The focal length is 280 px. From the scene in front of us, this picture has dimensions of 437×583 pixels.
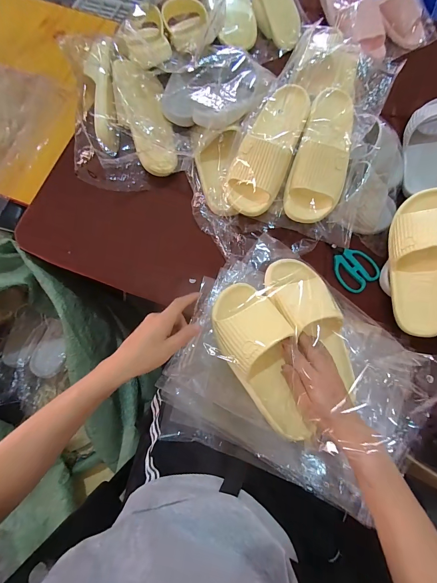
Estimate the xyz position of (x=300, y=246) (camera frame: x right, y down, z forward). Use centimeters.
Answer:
(16.3, -8.9, 55.8)

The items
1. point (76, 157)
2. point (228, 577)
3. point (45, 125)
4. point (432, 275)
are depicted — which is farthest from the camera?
point (45, 125)

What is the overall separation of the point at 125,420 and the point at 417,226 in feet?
2.580

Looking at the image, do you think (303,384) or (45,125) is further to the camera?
(45,125)

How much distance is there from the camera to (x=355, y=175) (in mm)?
520

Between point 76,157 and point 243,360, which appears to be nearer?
point 243,360

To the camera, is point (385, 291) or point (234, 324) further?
point (385, 291)

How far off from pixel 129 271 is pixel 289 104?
0.451 metres

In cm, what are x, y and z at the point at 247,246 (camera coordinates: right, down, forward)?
(5.8, -9.0, 55.7)

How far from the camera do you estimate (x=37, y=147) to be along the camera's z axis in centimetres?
67.2

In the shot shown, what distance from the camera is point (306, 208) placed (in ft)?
1.691

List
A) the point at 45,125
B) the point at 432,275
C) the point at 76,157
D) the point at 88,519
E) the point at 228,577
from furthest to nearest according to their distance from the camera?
the point at 45,125 > the point at 76,157 > the point at 432,275 > the point at 88,519 > the point at 228,577

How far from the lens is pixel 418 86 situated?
2.311 ft

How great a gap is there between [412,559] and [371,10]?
43.04 inches

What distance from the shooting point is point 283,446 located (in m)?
0.454

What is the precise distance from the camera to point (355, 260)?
573 mm

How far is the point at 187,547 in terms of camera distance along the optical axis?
298 millimetres

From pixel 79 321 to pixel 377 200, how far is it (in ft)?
2.239

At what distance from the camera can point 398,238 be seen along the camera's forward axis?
51.2 cm

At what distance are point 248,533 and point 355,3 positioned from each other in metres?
1.144

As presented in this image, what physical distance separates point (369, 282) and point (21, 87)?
3.390 feet

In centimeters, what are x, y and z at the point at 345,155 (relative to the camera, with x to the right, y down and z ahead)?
(22.4, -23.9, 49.4)

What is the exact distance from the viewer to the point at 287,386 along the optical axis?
423 mm
